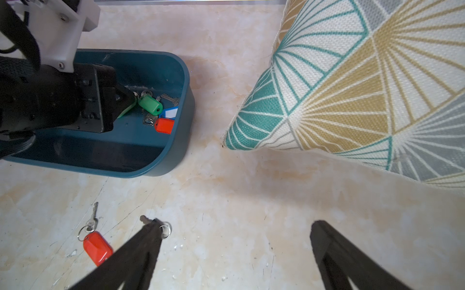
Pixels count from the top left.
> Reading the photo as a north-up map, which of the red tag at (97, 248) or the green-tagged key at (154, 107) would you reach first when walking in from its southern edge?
The red tag.
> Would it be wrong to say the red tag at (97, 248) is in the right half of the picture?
Yes.
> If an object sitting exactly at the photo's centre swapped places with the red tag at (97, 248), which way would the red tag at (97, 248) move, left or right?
Right.
